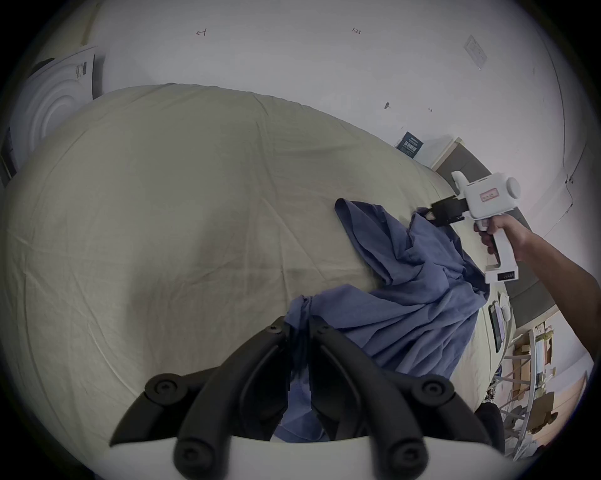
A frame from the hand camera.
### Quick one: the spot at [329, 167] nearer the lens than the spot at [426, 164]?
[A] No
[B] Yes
B

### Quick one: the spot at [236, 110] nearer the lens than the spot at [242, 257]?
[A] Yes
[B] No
B

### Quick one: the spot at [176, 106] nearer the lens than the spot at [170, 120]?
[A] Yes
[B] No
B

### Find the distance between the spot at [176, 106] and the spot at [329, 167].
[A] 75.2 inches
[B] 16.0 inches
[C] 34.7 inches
B

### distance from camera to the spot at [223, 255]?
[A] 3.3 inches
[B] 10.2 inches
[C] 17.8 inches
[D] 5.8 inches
D

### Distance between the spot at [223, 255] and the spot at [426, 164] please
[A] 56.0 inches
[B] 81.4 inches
A

